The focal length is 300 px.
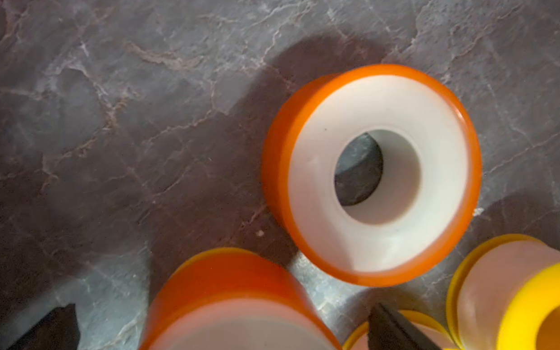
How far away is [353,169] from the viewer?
0.14 metres

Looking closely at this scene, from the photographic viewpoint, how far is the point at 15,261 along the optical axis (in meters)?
0.10

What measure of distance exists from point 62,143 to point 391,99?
11.9 cm

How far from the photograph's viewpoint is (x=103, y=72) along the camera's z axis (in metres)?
0.10

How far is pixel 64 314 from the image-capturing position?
8.2 centimetres

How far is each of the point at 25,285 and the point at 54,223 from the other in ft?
0.09

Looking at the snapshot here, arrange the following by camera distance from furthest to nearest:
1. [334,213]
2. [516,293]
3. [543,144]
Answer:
[543,144], [516,293], [334,213]

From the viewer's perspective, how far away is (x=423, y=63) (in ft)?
0.45

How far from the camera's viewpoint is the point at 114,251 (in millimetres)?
115

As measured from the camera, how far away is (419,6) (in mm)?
131

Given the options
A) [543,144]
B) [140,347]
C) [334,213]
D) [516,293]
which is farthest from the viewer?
[543,144]

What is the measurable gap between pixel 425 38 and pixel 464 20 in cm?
1.7

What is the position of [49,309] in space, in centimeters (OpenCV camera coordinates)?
(-9.3, 5.1, 11.2)

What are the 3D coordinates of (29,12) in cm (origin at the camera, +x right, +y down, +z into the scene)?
(-9.2, -5.6, 9.2)

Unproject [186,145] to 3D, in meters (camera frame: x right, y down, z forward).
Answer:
(-0.038, -0.011, 0.116)

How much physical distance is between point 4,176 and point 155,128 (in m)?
0.06

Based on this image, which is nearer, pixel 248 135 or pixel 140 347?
pixel 140 347

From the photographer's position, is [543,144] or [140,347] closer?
[140,347]

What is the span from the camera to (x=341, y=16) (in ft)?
0.40

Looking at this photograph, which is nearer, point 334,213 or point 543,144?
point 334,213

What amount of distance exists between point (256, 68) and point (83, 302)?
11.3cm

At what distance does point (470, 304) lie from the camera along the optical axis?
0.15 meters
